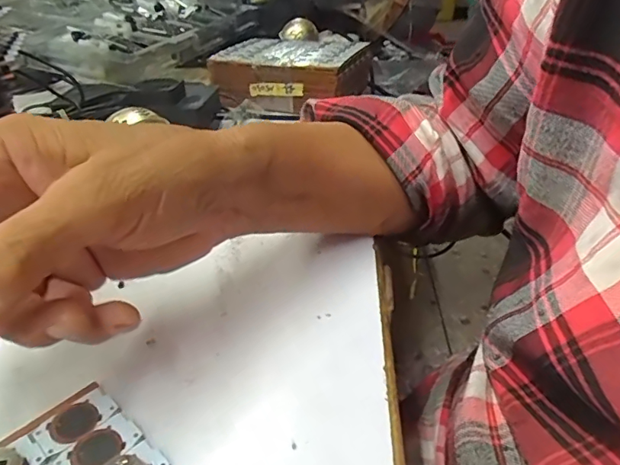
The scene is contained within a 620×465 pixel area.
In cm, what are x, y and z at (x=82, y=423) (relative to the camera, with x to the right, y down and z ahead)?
(-9.0, 7.6, 18.6)

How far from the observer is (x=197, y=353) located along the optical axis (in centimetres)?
22.4

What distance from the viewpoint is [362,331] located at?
0.236 metres

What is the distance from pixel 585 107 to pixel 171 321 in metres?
0.212

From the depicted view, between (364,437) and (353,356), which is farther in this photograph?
(353,356)

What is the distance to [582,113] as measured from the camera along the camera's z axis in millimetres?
219

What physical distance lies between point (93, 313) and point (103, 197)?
0.162 feet

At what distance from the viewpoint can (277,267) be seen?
0.919ft

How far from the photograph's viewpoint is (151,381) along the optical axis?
208 millimetres

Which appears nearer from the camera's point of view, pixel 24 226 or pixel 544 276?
pixel 24 226

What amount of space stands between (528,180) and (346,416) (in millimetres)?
155

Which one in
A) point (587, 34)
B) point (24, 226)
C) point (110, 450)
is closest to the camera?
point (24, 226)

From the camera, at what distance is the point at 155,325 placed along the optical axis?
23.4cm

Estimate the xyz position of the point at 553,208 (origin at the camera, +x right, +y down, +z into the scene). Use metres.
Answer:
(0.120, -0.012, 0.249)

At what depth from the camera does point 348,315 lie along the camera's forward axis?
0.245 m

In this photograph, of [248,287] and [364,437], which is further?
[248,287]

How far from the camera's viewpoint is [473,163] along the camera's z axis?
0.316 m

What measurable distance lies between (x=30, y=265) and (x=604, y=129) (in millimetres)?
228

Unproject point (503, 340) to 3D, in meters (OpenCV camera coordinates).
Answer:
(0.091, 0.051, 0.236)

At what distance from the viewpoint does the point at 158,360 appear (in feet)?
0.718

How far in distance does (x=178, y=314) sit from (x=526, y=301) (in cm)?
17.0

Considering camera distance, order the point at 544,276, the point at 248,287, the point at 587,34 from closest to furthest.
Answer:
the point at 587,34, the point at 544,276, the point at 248,287

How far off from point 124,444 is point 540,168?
0.745 feet
